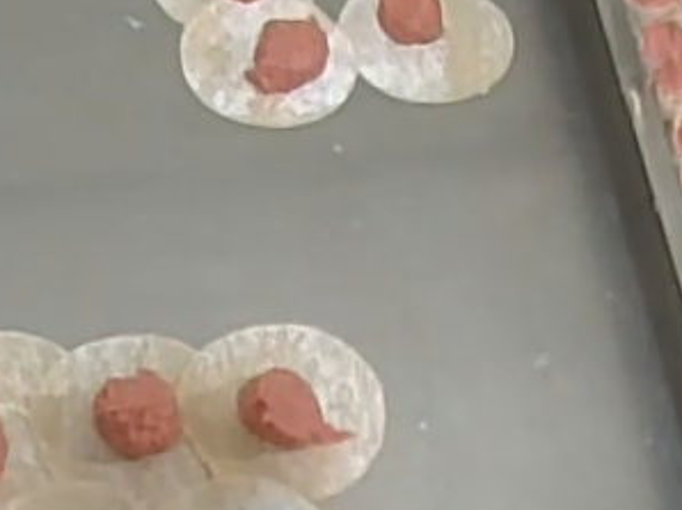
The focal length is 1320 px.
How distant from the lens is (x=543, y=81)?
672 mm

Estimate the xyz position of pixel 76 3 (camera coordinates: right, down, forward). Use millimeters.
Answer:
(-138, -131, 679)

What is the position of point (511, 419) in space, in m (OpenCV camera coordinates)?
(0.073, 0.070, 0.571)

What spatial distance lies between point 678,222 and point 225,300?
7.83 inches

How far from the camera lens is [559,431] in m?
0.572

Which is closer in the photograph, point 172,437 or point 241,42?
point 172,437

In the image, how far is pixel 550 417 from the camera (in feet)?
1.886

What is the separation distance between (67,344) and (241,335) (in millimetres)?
76

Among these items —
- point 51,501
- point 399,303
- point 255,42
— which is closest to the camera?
point 51,501

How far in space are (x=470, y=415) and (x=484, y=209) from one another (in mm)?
108

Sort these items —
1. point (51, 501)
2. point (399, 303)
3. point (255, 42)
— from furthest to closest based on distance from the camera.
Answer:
point (255, 42) > point (399, 303) > point (51, 501)

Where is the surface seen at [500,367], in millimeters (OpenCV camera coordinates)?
(69, 49, 583)

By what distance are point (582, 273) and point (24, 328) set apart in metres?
0.254

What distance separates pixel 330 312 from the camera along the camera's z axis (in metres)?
0.591

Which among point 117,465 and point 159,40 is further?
point 159,40

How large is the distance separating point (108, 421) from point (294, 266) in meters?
0.115

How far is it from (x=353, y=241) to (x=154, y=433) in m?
0.133

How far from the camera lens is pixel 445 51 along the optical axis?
0.666 m

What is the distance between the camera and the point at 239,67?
0.654m

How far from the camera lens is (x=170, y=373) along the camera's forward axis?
568mm

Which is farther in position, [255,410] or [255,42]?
[255,42]

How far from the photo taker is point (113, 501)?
1.758 feet

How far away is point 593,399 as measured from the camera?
58.4 cm
